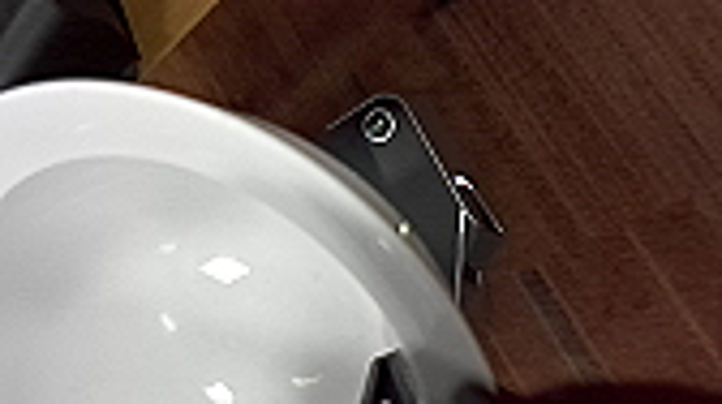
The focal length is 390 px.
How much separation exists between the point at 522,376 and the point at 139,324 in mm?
938

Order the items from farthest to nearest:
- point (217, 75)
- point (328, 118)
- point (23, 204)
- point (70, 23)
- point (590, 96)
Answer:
point (217, 75), point (328, 118), point (590, 96), point (70, 23), point (23, 204)

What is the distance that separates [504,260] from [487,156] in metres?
0.237

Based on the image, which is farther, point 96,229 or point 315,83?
point 315,83

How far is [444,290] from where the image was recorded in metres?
0.118

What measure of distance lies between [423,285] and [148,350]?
12.0 centimetres

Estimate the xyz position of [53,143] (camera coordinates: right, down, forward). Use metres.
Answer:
(-0.109, -0.021, 0.138)

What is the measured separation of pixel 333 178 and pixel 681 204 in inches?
34.33

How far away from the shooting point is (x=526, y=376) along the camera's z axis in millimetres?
890

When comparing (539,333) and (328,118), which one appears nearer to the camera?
(539,333)

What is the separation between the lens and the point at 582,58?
770 millimetres

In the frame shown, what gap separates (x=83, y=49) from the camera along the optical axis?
262 millimetres

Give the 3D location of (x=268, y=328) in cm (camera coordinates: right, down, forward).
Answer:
(-3.9, 5.4, 16.5)

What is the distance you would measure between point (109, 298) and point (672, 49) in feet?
3.062

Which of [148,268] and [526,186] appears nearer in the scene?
[148,268]

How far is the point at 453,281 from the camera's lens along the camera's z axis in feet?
1.978

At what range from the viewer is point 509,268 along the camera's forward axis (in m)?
0.878

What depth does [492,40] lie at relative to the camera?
82.8 centimetres

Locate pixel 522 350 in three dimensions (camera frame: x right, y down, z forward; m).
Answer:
(0.371, 0.340, 0.888)

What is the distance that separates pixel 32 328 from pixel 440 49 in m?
0.875

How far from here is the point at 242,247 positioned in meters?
0.161

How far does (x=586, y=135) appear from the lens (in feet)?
2.570

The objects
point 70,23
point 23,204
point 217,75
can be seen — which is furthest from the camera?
point 217,75
